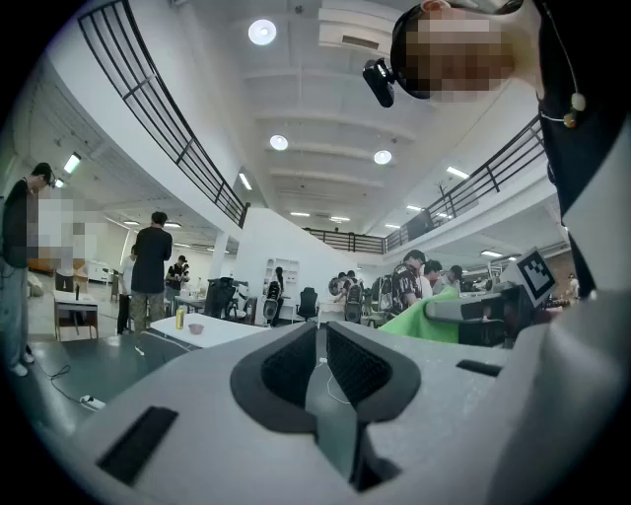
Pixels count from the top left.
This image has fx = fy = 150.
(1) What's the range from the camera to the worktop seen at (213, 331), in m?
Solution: About 0.87 m.
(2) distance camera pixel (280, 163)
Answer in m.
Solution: It's 5.46 m away.
